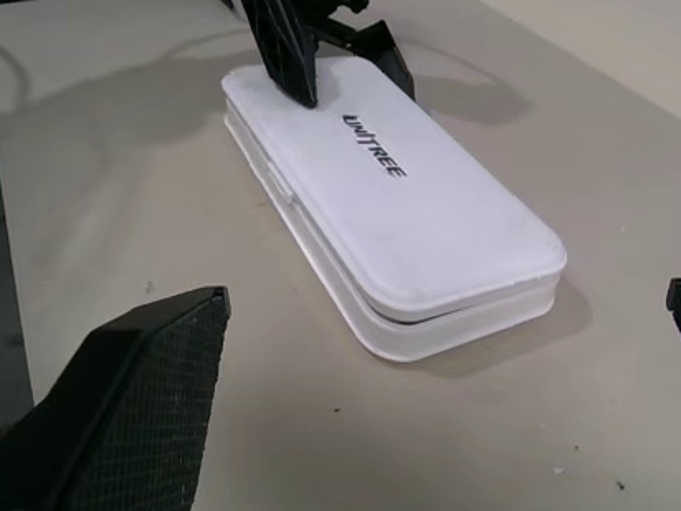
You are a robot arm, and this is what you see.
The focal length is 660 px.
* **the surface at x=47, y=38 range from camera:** 0.41 m
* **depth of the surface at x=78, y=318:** 0.24 m
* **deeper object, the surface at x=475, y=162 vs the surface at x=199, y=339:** the surface at x=475, y=162
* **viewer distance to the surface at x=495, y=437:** 0.20 m
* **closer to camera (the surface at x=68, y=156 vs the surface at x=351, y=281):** the surface at x=351, y=281
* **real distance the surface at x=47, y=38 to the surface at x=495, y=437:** 0.36 m
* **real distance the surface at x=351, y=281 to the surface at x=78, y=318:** 0.10 m
